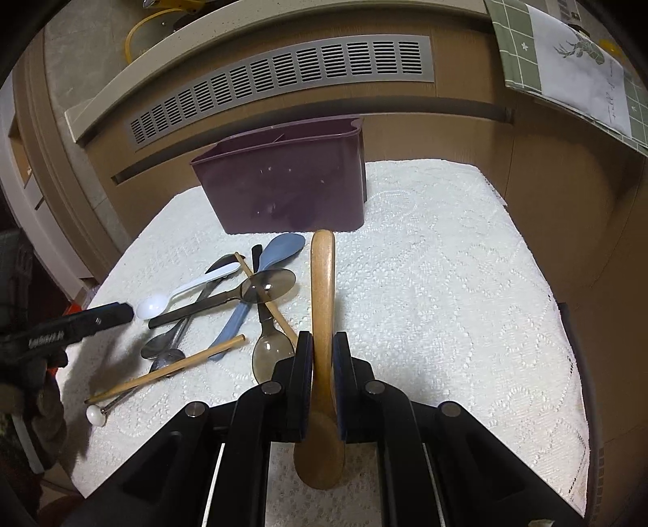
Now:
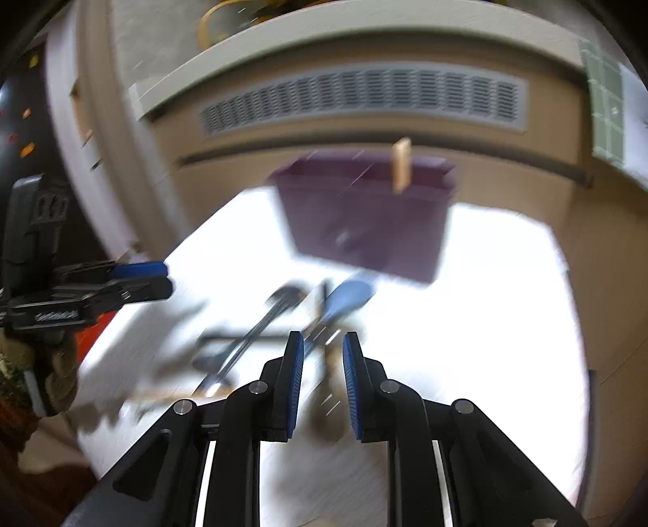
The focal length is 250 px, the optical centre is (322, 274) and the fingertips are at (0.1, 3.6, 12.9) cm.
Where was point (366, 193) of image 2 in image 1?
[281, 152]
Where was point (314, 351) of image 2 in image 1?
[249, 311]
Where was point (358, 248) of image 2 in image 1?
[285, 215]
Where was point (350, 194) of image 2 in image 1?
[267, 159]
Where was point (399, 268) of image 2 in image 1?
[326, 221]
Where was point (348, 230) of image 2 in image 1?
[273, 201]
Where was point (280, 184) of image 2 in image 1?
[201, 168]
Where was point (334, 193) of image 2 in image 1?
[253, 165]
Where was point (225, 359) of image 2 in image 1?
[172, 339]
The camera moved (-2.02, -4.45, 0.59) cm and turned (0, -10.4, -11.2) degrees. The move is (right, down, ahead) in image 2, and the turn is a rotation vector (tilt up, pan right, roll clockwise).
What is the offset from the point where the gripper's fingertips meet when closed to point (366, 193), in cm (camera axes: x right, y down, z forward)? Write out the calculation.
Match in image 1: (281, 152)
Lens distortion: too large to triangulate
Depth ≈ 19.8 cm
Right of the camera ≈ 3.7 cm
Down from the camera ≈ -6.8 cm
Offset = (right, down, depth) − fingertips = (3.7, -6.8, 19.8) − (0.1, 3.6, 12.9) = (3.6, -10.4, 6.9) cm
Is that point where the fingertips would close? no
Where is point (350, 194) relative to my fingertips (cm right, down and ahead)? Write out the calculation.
Match in image 1: (267, 159)
Lens distortion: too large to triangulate
Depth ≈ 20.7 cm
Right of the camera ≈ 2.4 cm
Down from the camera ≈ -6.9 cm
Offset = (right, down, depth) − fingertips = (2.4, -6.9, 20.7) − (0.1, 3.6, 12.9) = (2.3, -10.5, 7.8) cm
Is that point where the fingertips would close? no
